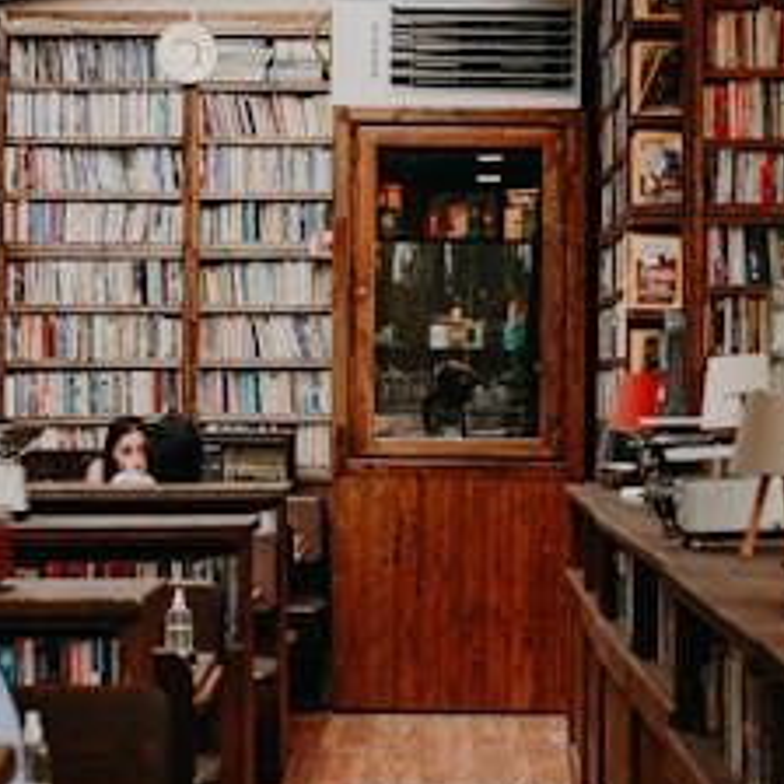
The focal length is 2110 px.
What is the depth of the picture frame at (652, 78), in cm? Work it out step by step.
Edges: (653, 38), (653, 118)
True span ≈ 32.4 cm
Apparent span = 118 - 38 = 80 px
Distance from the camera = focal length × true span / apparent span = 2110 × 32.4 / 80 = 854.5 cm
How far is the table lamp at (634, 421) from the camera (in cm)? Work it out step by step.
Edges: (646, 368), (613, 486)
True span ≈ 38.5 cm
Apparent span = √((646 - 613)² + (486 - 368)²) = 123 px
Distance from the camera = focal length × true span / apparent span = 2110 × 38.5 / 123 = 660.4 cm
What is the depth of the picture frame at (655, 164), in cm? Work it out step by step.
Edges: (656, 130), (656, 210)
True span ≈ 31.9 cm
Apparent span = 210 - 130 = 80 px
Distance from the camera = focal length × true span / apparent span = 2110 × 31.9 / 80 = 841.4 cm
